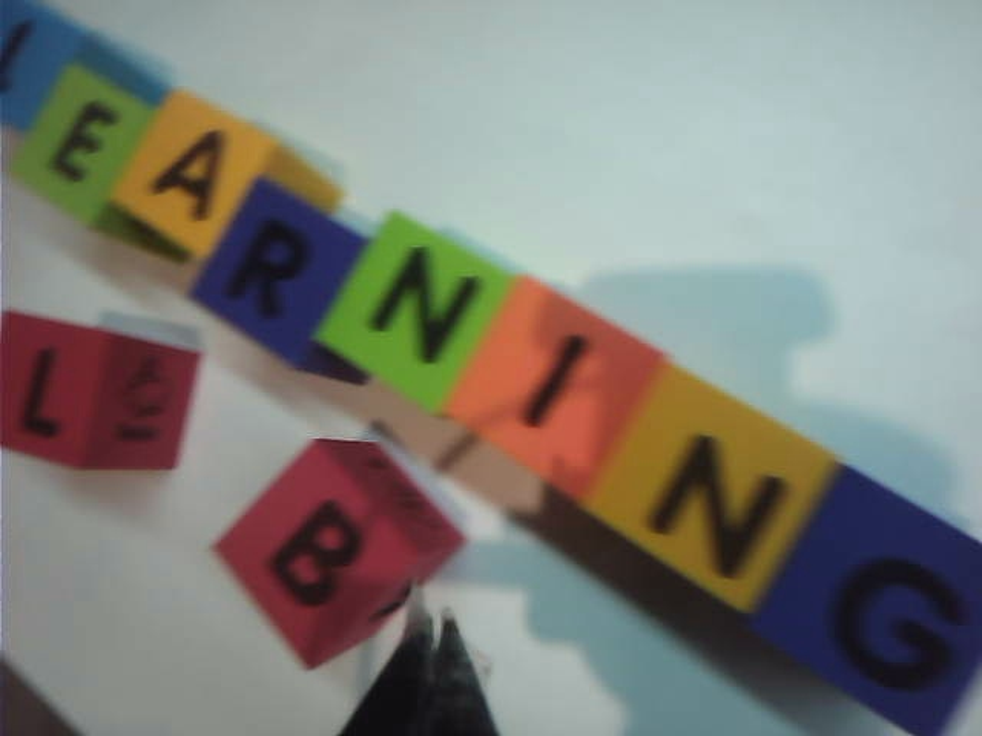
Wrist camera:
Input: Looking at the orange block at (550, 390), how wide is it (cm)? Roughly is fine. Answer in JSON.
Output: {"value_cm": 5}
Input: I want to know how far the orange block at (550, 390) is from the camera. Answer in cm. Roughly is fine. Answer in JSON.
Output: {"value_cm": 21}
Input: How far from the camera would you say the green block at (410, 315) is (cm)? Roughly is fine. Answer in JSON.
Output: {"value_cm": 22}
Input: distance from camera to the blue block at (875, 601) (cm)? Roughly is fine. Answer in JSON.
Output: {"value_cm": 18}
